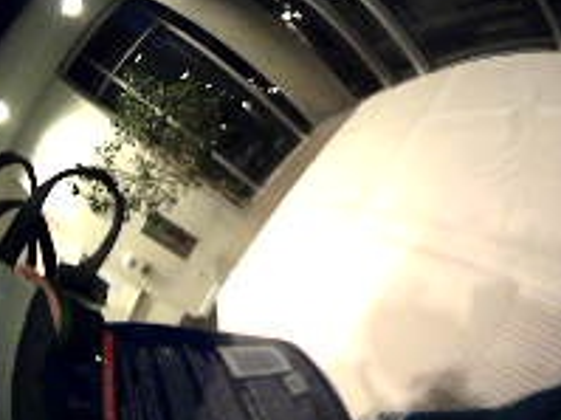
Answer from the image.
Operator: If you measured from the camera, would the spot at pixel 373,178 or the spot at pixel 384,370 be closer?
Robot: The spot at pixel 384,370
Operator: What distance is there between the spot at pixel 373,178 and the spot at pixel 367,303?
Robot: About 25.4 centimeters
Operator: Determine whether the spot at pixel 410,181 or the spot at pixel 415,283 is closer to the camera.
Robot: The spot at pixel 415,283
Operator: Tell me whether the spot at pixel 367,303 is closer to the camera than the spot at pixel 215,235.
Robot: Yes
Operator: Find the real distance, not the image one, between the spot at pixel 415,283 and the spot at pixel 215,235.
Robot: About 87.3 centimeters
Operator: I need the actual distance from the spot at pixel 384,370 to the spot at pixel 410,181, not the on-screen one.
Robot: About 27.1 centimeters
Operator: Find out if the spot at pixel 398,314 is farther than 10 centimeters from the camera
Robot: Yes
